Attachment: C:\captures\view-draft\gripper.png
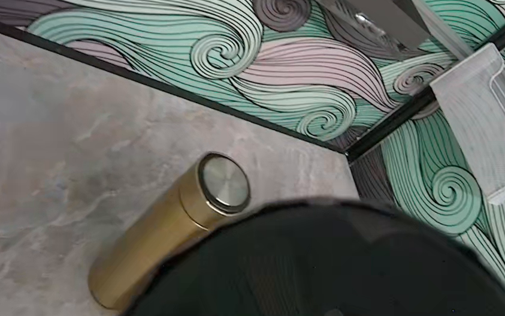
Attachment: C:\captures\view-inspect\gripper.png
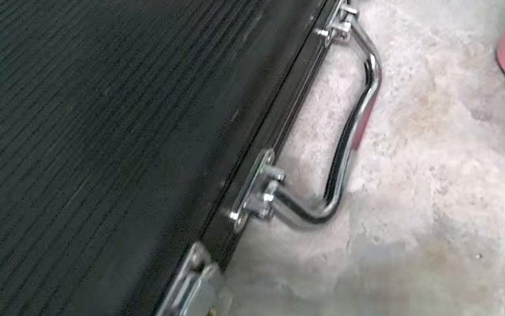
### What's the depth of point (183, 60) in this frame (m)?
0.170m

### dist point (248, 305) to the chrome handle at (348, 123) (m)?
0.092m

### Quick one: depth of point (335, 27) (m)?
0.210m

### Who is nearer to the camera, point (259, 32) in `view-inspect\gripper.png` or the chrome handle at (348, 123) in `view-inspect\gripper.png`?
point (259, 32) in `view-inspect\gripper.png`

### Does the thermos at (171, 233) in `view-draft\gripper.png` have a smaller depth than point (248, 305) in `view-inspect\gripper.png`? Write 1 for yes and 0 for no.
0

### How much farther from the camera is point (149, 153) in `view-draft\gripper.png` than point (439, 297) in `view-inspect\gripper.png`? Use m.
0.491m

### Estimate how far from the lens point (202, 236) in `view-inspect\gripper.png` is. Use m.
0.150m

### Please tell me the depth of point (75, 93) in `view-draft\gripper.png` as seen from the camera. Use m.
0.629m

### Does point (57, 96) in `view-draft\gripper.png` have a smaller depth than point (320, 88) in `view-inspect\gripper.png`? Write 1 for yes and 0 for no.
0

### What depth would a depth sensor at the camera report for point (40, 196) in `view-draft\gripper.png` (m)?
0.531m

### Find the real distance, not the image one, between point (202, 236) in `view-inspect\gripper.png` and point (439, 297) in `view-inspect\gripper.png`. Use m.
0.100m

